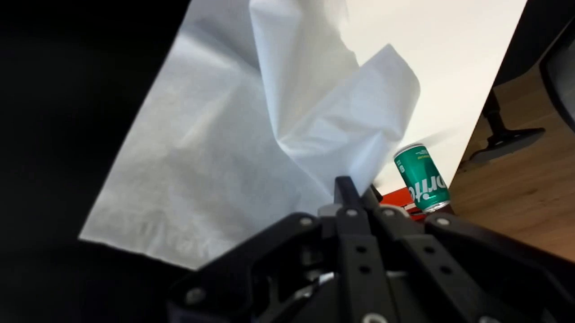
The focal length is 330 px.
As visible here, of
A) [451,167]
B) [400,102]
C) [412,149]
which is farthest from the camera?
[451,167]

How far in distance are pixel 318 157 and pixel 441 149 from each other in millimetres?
606

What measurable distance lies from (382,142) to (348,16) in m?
0.179

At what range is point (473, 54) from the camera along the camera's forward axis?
405 millimetres

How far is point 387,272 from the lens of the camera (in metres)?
0.099

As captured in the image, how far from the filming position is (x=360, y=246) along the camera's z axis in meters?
0.099

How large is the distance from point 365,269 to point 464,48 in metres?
0.387

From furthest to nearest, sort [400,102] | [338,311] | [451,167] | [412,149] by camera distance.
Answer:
[451,167], [412,149], [400,102], [338,311]

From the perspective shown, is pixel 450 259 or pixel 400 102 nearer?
pixel 450 259

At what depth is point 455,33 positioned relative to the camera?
14.03 inches

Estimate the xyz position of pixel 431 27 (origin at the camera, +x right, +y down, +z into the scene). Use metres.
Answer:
(0.143, -0.137, 0.335)

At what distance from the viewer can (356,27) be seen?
1.007 ft

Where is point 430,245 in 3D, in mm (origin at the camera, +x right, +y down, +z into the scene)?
(42, 25, 100)

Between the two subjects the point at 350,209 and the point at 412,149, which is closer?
the point at 350,209

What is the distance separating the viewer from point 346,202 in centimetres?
14.1

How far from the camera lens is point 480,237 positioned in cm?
11.1

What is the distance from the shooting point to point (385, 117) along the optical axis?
0.164 metres

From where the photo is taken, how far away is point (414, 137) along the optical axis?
1.938ft

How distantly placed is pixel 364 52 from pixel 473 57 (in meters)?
0.166

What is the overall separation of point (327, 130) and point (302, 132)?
1.4 centimetres

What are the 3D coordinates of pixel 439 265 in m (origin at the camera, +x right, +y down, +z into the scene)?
(0.041, 0.028, 0.090)

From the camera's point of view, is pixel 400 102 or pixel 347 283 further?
pixel 400 102

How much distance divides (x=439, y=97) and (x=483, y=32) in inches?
4.78
